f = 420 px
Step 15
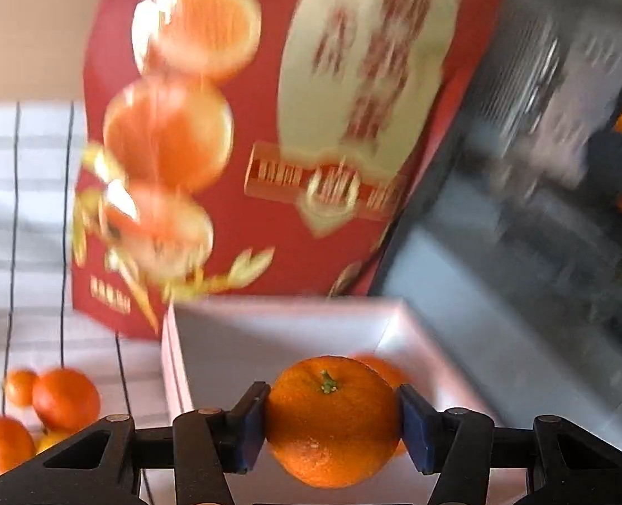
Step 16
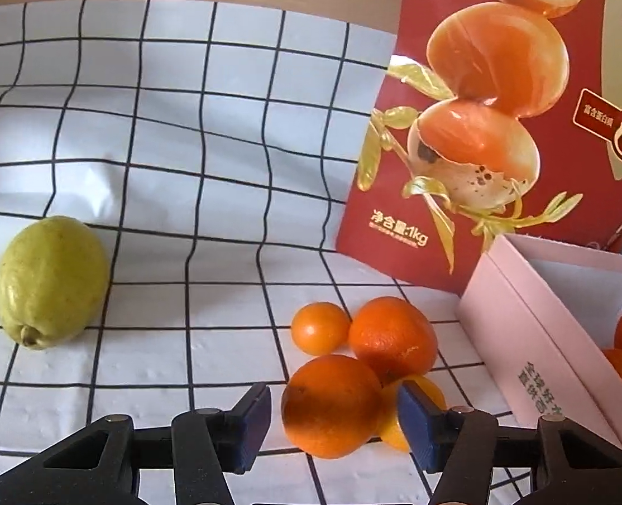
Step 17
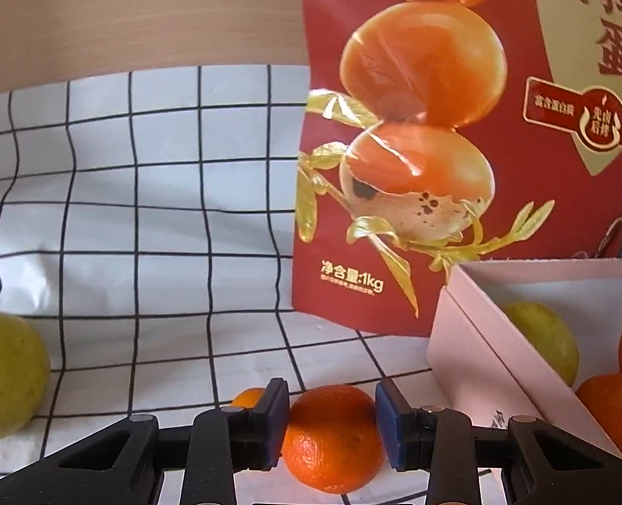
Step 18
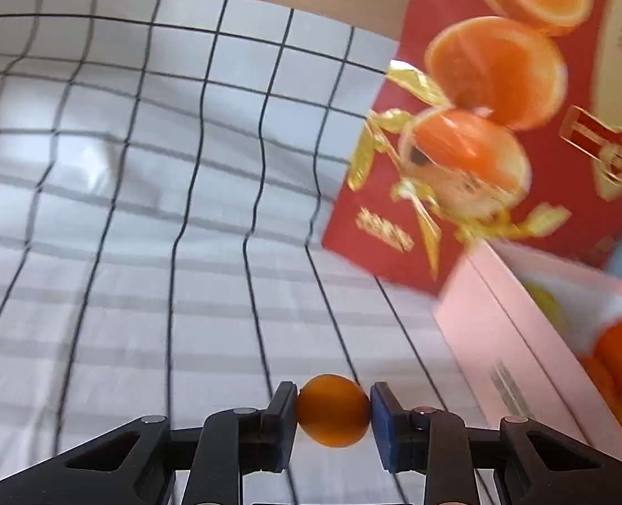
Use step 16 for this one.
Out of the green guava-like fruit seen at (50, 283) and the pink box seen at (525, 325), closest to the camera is the green guava-like fruit.
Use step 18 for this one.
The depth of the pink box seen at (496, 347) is 21.3 cm.
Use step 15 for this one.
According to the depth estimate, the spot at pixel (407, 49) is 25.5 cm from the camera.
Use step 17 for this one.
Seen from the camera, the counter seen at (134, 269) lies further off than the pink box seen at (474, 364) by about 5.1 cm.
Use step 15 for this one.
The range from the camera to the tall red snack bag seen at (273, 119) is 24.9 cm.
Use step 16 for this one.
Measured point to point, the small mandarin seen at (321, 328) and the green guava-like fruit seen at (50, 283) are 12.9 cm apart.
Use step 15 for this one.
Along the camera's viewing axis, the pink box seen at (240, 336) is 29.9 cm out.
